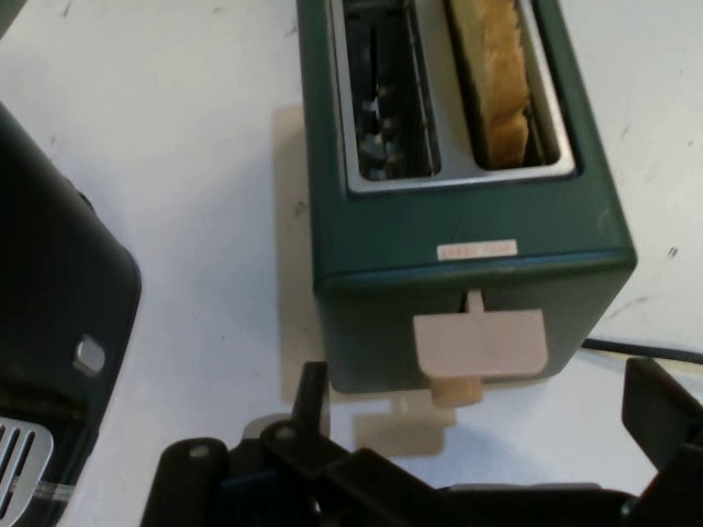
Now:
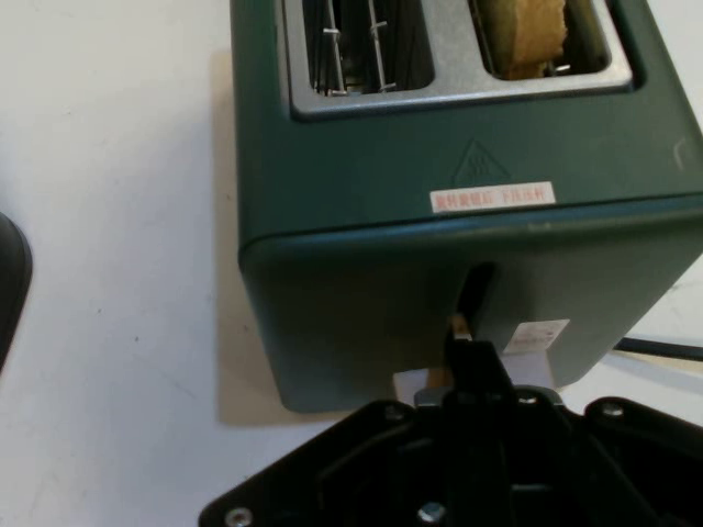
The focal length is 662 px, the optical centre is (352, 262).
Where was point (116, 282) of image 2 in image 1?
[204, 293]
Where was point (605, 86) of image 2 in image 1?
[556, 174]
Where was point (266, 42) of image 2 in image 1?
[330, 141]
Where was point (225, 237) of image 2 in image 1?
[286, 258]
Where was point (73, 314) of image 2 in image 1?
[172, 318]
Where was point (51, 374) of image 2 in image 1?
[157, 363]
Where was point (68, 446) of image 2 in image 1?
[172, 417]
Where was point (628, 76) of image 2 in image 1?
[572, 167]
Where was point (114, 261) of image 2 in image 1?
[202, 277]
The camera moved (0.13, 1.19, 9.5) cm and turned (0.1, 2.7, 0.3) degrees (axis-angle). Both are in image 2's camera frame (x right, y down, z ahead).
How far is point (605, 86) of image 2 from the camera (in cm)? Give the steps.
Match in image 1: (556, 174)
Lens distortion: small
With the camera's turn undone = (556, 174) rotated by (-0.1, -2.7, -0.3) degrees = (522, 175)
Disparity in y = 175 - 86 = 89 px
Pixels from centre = 175 - 262 = -87 px
Depth = (focal length · move down - pixels from centre · move ahead) / disparity = (662 · 1.19 - (-87) · 9.5) / 89 = (787.78 - (-826.5)) / 89 = 1614.28 / 89 = 18.1 cm
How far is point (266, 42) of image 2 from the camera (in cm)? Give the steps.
Match in image 1: (330, 141)
Lens distortion: small
With the camera's turn undone = (330, 141) rotated by (-0.1, -2.7, -0.3) degrees = (298, 142)
Disparity in y = 142 - 42 = 100 px
Pixels from centre = 142 - 262 = -120 px
Depth = (focal length · move down - pixels from centre · move ahead) / disparity = (662 · 1.19 - (-120) · 9.5) / 100 = (787.78 - (-1140)) / 100 = 1927.78 / 100 = 19.3 cm
